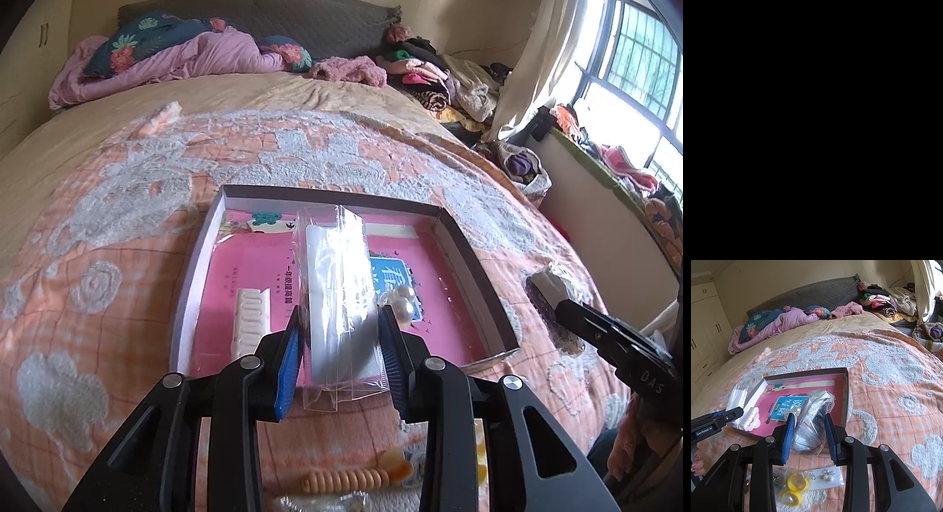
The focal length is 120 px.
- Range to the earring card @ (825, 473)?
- 6.2 in
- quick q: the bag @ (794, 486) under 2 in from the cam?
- nope
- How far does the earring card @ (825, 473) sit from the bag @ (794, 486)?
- 2.3 in
